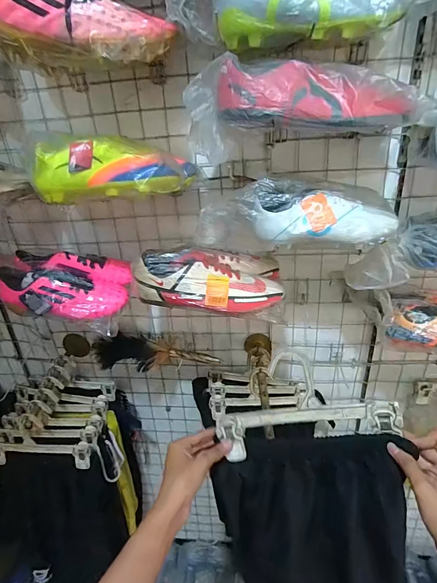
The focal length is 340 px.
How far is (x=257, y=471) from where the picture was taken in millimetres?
483

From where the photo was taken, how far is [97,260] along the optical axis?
2.386ft

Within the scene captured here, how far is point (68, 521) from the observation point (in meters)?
0.825

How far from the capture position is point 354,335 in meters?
0.841

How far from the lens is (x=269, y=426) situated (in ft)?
1.588

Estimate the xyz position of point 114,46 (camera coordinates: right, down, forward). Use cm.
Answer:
(-13.3, -31.5, 43.6)

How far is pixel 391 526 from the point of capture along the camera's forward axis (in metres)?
0.432

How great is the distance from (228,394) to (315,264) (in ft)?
1.270

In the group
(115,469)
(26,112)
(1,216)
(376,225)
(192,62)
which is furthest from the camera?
(115,469)

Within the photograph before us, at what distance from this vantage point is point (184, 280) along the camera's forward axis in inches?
23.52

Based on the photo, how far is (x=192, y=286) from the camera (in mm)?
598

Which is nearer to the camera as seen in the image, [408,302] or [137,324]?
[408,302]

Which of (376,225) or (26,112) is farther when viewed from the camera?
(26,112)

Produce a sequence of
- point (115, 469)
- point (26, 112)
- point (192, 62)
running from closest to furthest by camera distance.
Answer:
point (192, 62), point (26, 112), point (115, 469)

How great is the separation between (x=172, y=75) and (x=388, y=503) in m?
0.755

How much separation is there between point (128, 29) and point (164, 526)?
603 mm

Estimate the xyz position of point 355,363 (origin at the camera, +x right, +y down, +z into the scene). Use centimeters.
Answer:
(35.5, 18.6, 88.0)

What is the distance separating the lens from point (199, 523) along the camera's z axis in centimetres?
127.7

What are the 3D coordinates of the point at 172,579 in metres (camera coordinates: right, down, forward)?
(-0.168, 1.044, 1.229)

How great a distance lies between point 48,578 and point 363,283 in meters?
1.116

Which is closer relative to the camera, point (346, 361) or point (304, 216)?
point (304, 216)

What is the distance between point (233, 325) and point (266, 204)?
15.22 inches

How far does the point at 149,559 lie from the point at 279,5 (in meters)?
0.686
